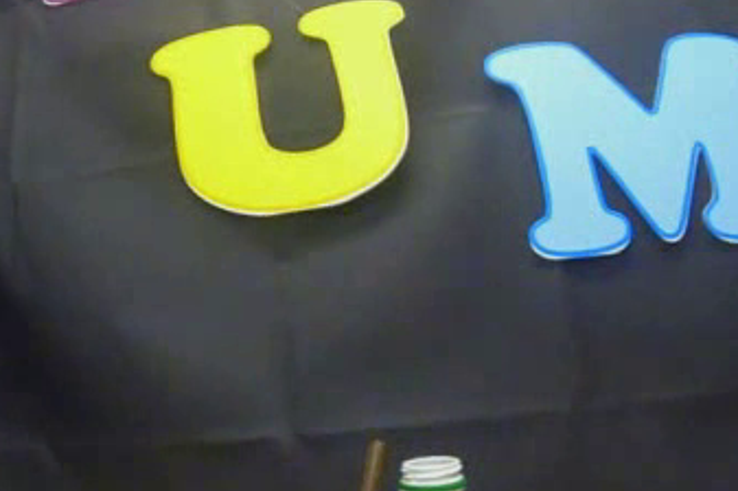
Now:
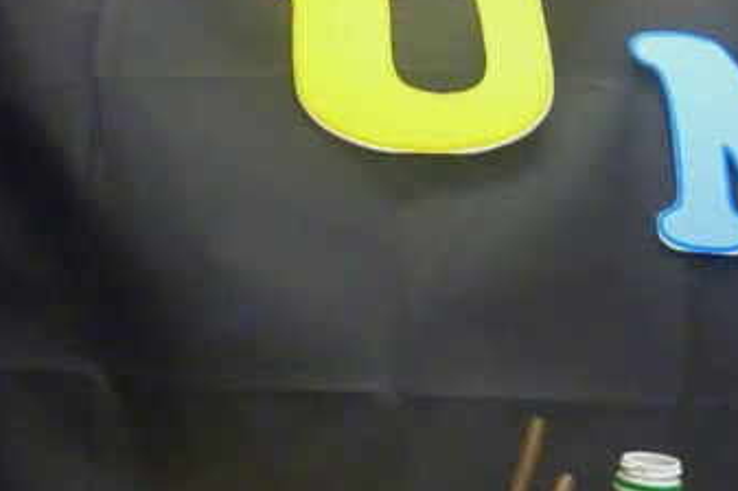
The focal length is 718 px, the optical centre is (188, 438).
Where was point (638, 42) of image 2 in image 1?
[493, 61]
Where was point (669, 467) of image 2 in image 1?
[445, 466]
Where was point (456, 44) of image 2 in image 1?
[317, 101]
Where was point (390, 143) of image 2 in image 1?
[266, 207]
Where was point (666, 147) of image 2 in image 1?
[531, 160]
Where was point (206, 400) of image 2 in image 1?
[136, 459]
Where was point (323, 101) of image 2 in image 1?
[204, 177]
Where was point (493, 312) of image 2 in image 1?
[376, 349]
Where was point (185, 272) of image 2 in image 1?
[104, 348]
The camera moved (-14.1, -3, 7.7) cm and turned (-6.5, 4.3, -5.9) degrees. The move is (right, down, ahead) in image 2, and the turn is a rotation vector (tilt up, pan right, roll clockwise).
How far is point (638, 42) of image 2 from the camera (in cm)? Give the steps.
Match in image 1: (493, 61)
Lens distortion: too large to triangulate
Depth ~ 53.7 cm
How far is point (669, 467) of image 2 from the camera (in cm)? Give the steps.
Match in image 1: (445, 466)
Lens distortion: too large to triangulate
Depth ~ 32.3 cm
